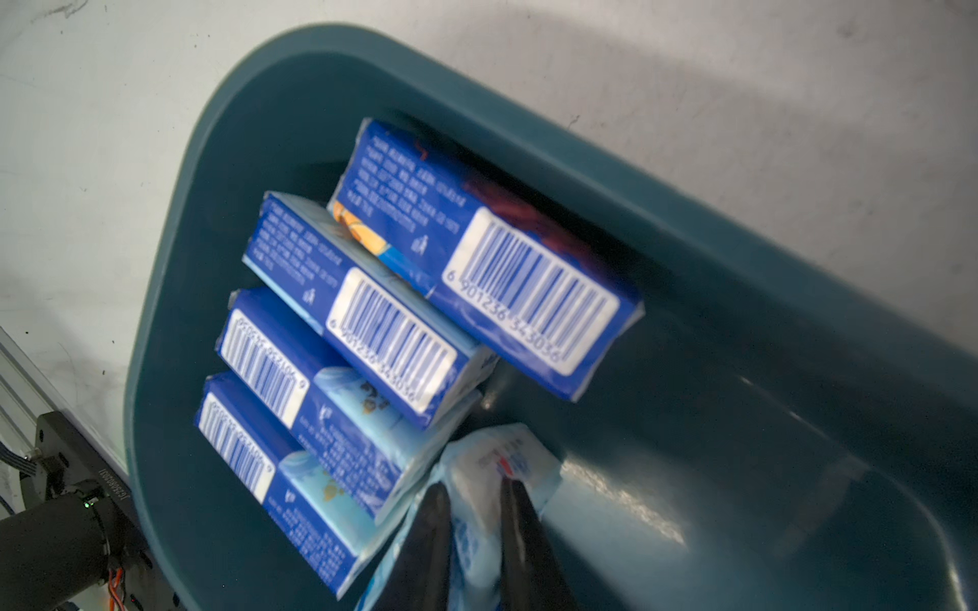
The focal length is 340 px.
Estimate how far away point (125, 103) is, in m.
0.20
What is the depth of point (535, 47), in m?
0.12
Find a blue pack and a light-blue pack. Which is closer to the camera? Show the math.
Blue pack: at (514, 278), depth ~ 7.4 cm
Light-blue pack: at (324, 523), depth ~ 9.9 cm
Compare the depths: 7.4 < 9.9
Closer: blue pack
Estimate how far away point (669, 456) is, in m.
0.11
